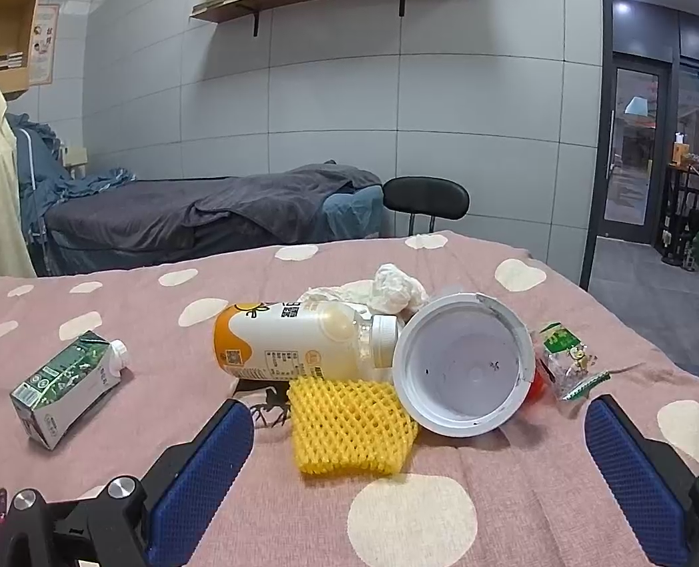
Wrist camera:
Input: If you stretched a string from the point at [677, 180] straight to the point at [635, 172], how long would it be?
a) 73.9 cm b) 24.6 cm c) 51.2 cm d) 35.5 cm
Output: c
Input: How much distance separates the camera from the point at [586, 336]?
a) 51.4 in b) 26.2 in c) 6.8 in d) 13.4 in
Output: d
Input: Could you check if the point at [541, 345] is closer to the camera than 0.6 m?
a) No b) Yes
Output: b
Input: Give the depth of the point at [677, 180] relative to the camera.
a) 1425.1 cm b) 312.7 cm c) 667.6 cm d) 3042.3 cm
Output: b
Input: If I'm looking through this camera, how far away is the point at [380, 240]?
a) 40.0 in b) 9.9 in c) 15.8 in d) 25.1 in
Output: d
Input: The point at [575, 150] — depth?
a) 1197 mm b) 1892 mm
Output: a
